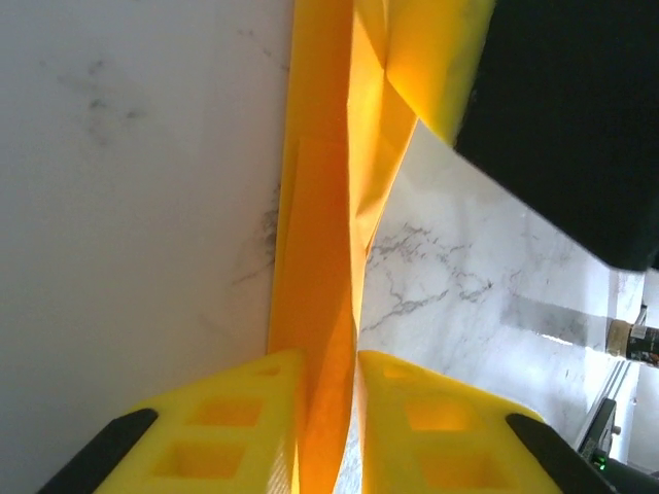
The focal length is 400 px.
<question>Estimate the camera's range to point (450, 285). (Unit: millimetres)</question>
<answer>148 millimeters</answer>
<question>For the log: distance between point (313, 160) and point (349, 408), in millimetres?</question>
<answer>61 millimeters</answer>
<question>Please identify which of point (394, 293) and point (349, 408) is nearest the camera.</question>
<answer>point (349, 408)</answer>
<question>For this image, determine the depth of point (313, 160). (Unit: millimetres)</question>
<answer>89 millimeters</answer>
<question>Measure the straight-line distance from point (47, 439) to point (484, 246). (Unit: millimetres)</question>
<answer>151 millimeters</answer>
